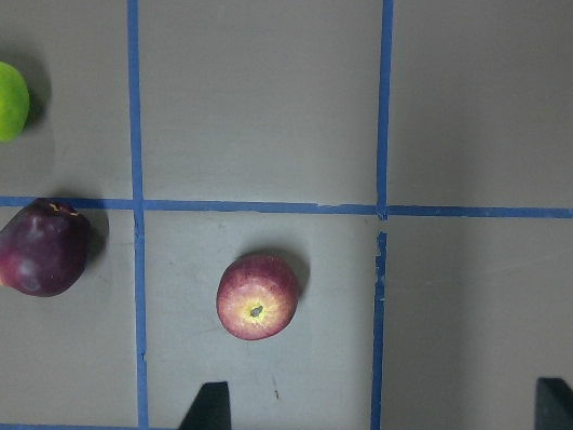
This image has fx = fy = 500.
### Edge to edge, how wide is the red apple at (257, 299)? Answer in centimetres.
Around 7 cm.

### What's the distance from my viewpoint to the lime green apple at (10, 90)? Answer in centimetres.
Around 43 cm.

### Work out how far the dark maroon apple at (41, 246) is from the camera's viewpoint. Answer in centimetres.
Around 43 cm.

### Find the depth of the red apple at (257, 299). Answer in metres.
Around 0.44 m.

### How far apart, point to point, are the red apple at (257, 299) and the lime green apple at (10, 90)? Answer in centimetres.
Around 28 cm.

